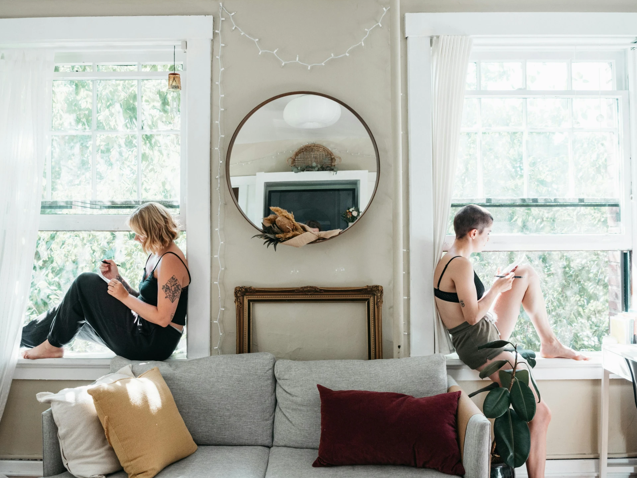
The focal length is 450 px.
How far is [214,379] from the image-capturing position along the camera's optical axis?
2.24 metres

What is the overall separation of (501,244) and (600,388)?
98 cm

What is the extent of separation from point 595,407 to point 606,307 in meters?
0.59

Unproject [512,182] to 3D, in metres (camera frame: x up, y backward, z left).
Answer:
(0.34, -2.75, -1.16)

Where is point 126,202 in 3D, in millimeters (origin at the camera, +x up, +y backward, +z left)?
(217, -2672, 1151)

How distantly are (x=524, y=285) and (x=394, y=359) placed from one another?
3.00ft

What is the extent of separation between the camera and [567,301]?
279cm

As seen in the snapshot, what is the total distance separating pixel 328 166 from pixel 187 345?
1.30 meters

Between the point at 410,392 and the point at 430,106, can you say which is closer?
the point at 410,392

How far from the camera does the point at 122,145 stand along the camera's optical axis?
8.78 feet

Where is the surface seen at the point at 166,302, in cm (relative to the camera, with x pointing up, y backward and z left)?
(-34, -239, 81)

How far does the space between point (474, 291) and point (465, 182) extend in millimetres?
711

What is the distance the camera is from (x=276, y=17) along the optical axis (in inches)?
102

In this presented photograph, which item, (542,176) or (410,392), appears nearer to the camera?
(410,392)

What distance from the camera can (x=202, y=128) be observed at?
8.42 feet

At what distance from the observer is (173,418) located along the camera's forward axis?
204 cm

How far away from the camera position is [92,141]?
8.76 feet

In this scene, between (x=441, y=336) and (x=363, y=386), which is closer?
(x=363, y=386)

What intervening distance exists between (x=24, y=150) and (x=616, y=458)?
383 centimetres

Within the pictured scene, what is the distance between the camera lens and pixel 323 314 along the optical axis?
2.58 meters

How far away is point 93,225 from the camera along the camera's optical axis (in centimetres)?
265
